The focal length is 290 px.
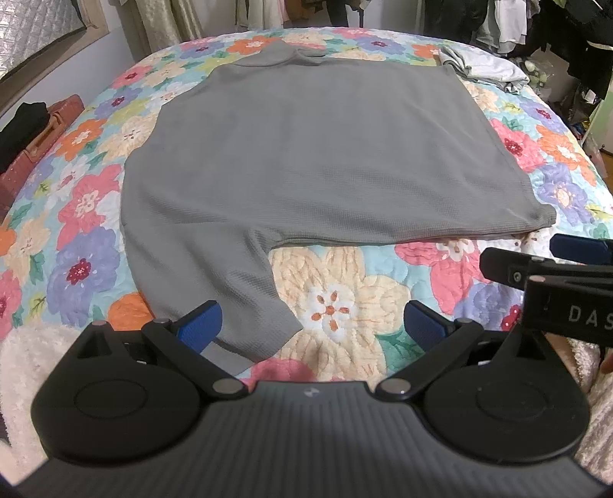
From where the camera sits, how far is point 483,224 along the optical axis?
0.32 m

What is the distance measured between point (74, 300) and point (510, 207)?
2.042ft

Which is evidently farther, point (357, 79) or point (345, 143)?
point (357, 79)

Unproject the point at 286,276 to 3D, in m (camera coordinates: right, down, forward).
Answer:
(-0.026, 0.041, 0.311)

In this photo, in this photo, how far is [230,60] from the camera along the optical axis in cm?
66.7

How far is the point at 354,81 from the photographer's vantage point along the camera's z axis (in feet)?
1.74

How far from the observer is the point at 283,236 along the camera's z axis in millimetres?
323

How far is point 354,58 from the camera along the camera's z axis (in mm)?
622

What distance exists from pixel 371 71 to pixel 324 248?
0.47 meters

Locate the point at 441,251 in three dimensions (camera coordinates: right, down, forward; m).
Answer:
(0.158, 0.015, 0.318)

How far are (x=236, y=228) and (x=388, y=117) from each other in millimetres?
319

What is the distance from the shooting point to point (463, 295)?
288 mm

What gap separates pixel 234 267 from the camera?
11.33 inches

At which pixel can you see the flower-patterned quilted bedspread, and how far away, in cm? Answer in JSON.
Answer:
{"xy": [345, 299], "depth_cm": 29.5}

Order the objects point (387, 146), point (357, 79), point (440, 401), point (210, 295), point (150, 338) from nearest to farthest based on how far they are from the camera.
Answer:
point (440, 401) < point (150, 338) < point (210, 295) < point (387, 146) < point (357, 79)

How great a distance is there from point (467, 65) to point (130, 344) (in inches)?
32.16

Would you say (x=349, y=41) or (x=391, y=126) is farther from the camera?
(x=349, y=41)

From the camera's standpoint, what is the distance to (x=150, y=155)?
41.9cm
